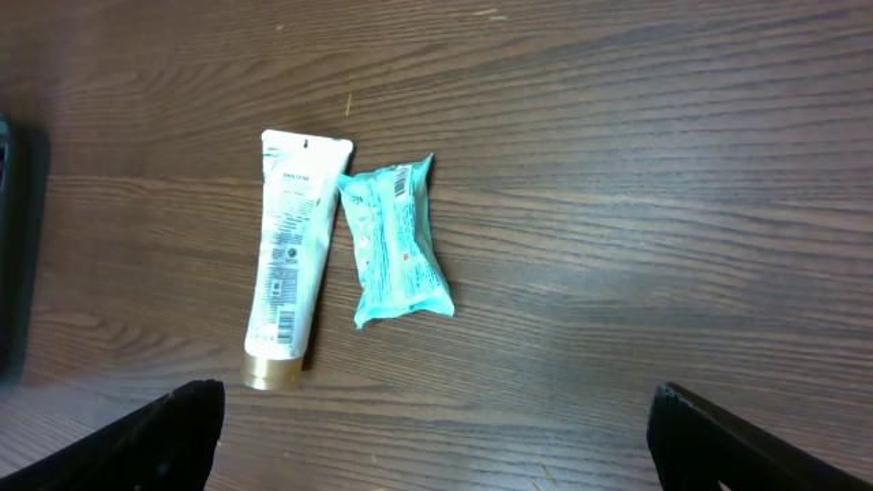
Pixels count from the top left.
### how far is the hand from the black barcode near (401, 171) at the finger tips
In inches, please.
10.6

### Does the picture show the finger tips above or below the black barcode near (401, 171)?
below

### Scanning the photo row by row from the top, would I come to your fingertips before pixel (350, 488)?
yes

